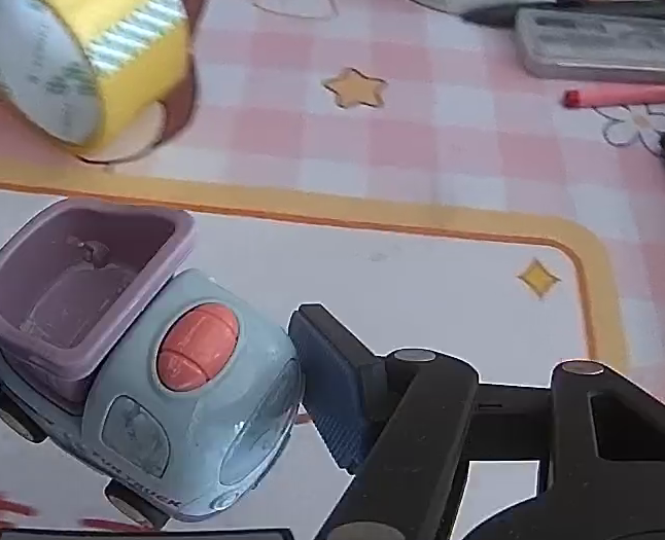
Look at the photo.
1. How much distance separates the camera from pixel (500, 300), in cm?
24.9 centimetres
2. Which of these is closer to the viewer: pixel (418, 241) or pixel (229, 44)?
pixel (418, 241)
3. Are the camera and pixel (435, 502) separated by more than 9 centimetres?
no
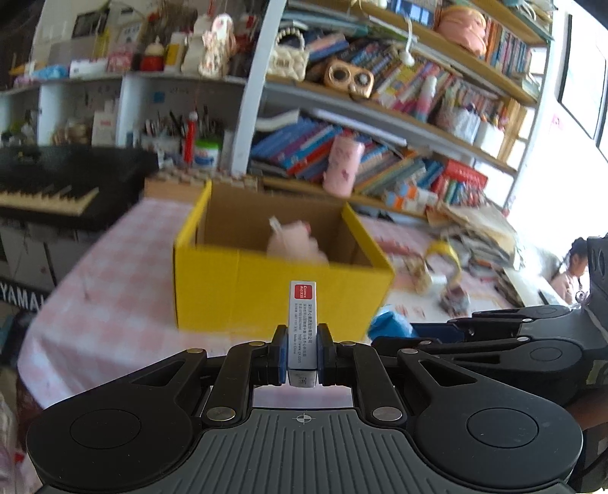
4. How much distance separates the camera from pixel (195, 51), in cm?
49.8 centimetres
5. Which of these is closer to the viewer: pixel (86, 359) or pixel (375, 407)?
pixel (375, 407)
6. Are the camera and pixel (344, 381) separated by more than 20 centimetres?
no
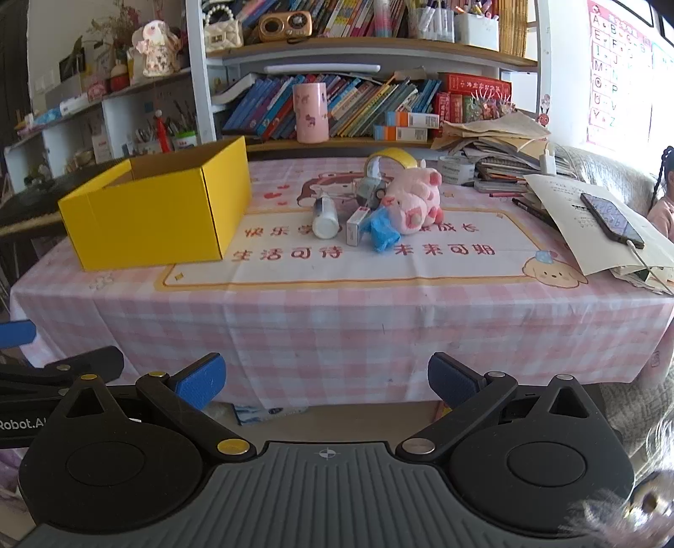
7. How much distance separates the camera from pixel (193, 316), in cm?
31.6 centimetres
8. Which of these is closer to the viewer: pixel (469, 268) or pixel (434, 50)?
pixel (469, 268)
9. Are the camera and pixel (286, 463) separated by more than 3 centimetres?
yes
